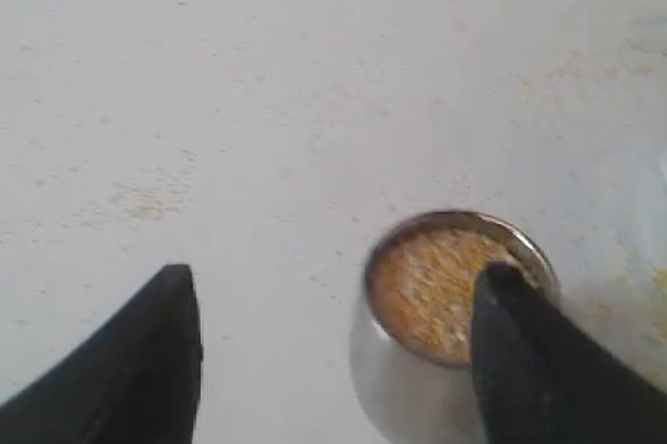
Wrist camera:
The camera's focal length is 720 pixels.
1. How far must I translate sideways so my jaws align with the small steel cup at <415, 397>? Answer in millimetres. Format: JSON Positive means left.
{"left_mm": -29}
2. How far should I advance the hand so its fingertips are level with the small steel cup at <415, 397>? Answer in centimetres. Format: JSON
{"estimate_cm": 10.2}
